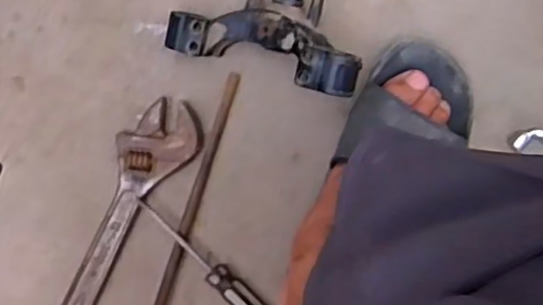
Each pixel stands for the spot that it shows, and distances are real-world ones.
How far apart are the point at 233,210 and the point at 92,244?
132 mm

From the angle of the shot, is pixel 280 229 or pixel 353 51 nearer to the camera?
pixel 353 51

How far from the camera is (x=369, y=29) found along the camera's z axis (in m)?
0.586

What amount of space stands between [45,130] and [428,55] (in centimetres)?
35.5

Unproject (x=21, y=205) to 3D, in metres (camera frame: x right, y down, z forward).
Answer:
(-0.229, 0.047, 0.668)

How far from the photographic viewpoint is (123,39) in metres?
0.631

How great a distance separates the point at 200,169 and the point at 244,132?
5.2 cm

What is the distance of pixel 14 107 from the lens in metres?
0.653

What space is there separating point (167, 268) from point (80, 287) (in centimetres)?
8.2

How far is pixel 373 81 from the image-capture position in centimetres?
58.5

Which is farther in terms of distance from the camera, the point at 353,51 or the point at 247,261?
the point at 247,261

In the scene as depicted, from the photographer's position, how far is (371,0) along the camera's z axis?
0.588m

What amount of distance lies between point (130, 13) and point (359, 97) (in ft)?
0.722

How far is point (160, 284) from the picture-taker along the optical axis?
65.9 cm

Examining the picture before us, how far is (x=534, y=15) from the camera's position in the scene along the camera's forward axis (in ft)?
1.901

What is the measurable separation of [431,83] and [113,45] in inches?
11.36

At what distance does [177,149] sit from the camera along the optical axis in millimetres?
622

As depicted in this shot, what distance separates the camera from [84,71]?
0.640 meters

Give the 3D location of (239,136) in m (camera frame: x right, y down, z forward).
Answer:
(-0.029, -0.015, 0.636)

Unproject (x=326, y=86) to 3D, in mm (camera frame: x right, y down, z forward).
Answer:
(43, -52, 531)

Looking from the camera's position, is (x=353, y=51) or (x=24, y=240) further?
(x=24, y=240)
